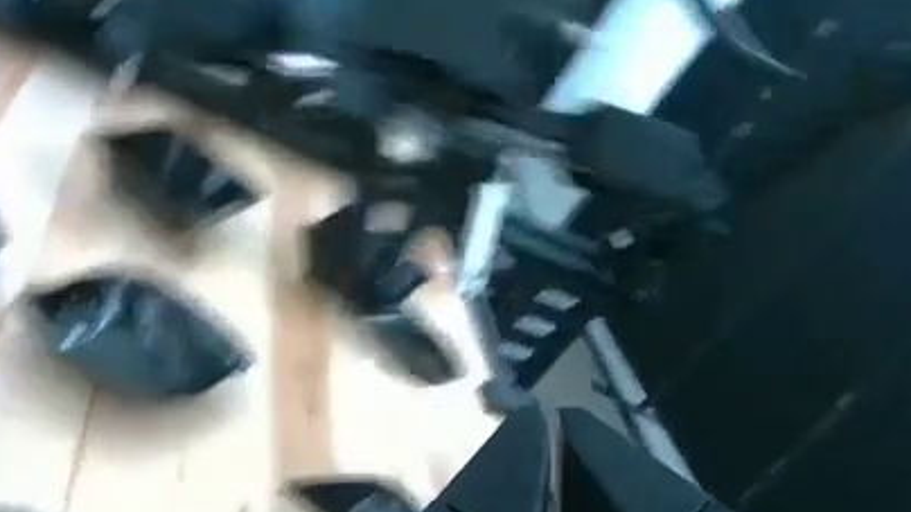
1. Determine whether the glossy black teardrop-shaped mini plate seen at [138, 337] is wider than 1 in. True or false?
True.
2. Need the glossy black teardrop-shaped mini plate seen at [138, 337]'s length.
3.8 in.
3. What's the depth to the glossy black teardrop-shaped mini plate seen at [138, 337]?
14.2 in.
